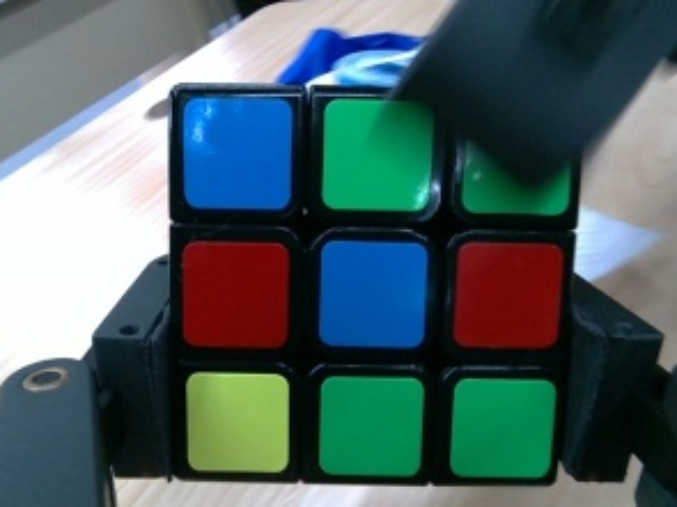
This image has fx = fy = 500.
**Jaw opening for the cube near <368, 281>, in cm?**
1.7 centimetres

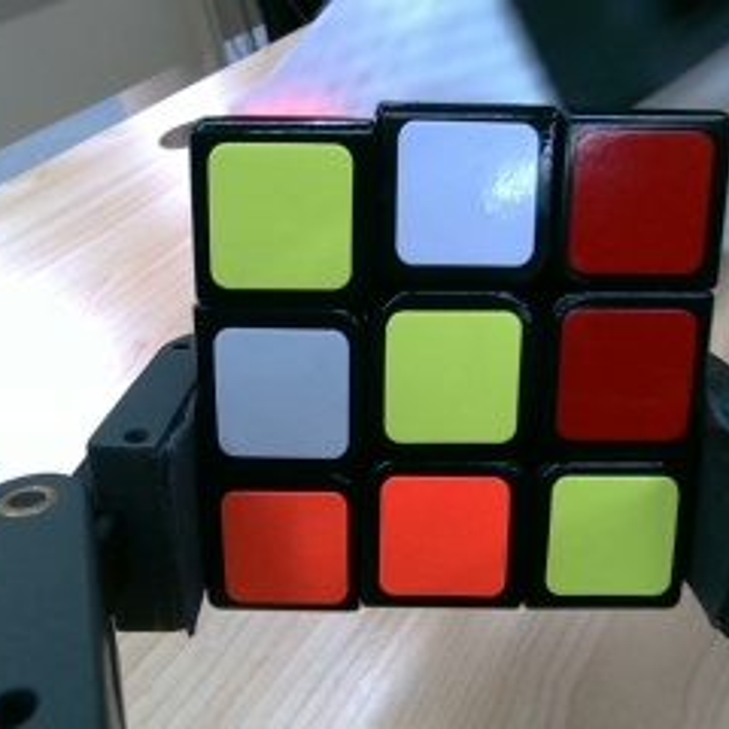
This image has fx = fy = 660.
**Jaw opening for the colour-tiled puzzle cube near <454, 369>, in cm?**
6.2 centimetres

